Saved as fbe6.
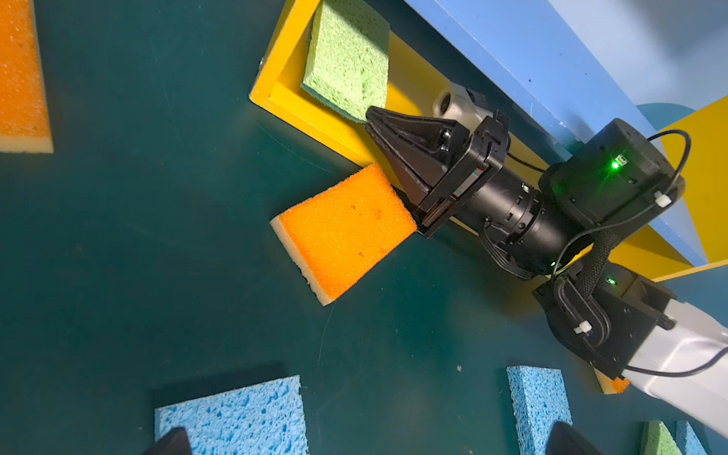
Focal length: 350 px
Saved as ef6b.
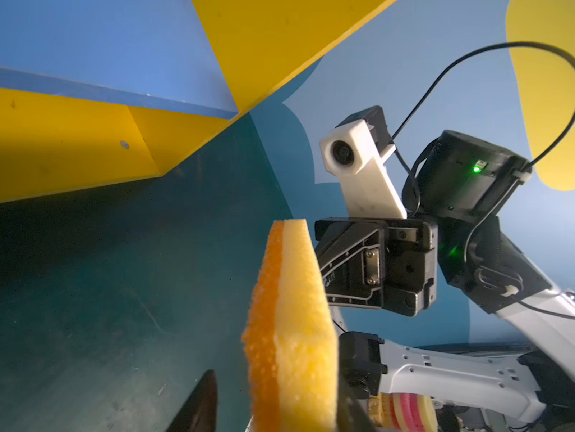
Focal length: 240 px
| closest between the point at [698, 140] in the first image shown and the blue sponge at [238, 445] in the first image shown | The blue sponge at [238, 445] in the first image shown. |
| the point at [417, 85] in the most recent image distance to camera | 0.57 meters. |
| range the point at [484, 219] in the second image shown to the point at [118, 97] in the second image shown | 0.31 meters. |
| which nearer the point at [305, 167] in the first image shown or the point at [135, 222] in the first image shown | The point at [135, 222] in the first image shown. |
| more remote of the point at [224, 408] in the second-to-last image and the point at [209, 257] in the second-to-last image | The point at [209, 257] in the second-to-last image. |
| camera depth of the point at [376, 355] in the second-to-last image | 0.26 meters. |
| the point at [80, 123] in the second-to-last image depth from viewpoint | 0.21 meters. |
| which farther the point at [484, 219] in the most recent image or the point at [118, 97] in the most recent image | The point at [484, 219] in the most recent image. |
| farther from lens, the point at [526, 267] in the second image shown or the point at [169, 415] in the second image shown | The point at [526, 267] in the second image shown. |
